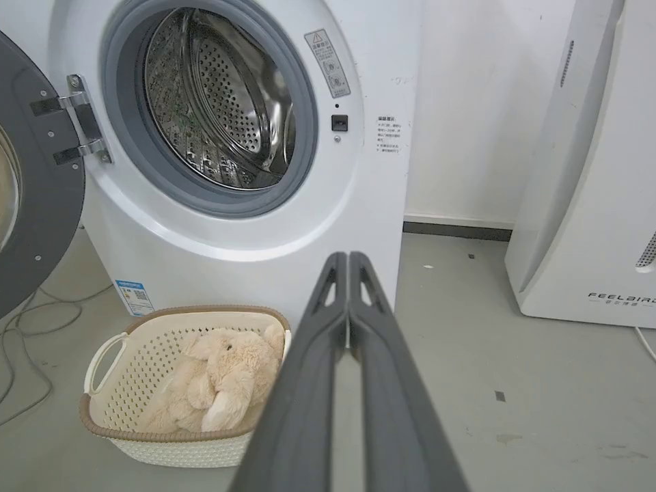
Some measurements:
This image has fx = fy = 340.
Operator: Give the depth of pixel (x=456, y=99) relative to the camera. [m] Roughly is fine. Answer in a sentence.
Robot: Pixel (x=456, y=99) sits 0.83 meters from the camera.
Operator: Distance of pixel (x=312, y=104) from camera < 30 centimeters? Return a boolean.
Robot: False
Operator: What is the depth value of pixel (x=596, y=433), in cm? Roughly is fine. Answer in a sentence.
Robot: The distance between the lens and pixel (x=596, y=433) is 55 centimeters.
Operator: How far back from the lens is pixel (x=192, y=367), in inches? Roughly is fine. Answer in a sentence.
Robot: Along the camera's viewing axis, pixel (x=192, y=367) is 22 inches out.
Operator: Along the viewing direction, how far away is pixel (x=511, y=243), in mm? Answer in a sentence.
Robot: The distance from the camera to pixel (x=511, y=243) is 857 millimeters.
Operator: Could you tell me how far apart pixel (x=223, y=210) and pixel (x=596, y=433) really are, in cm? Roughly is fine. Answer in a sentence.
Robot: Between pixel (x=223, y=210) and pixel (x=596, y=433), the distance is 76 centimeters.
